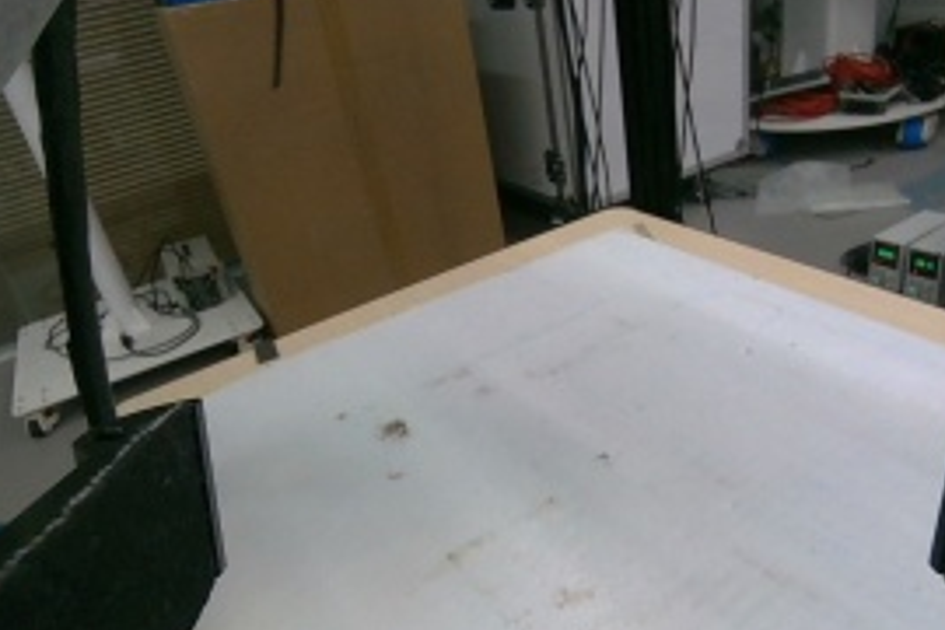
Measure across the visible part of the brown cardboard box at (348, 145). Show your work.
True span ≈ 80.7 cm
Edge pixels: (211, 174), (482, 118)
Span in pixels = √((482 - 211)² + (174 - 118)²) = 277 px
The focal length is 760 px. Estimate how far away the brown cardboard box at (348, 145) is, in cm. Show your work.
Depth = focal length × true span / span in pixels = 760 × 80.7 / 277 = 221.4 cm
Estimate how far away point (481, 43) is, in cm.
268.7
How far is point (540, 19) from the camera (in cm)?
232.6
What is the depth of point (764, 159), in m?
3.29
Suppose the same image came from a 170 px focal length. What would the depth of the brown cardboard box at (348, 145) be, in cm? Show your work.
Depth = focal length × true span / span in pixels = 170 × 80.7 / 277 = 49.5 cm
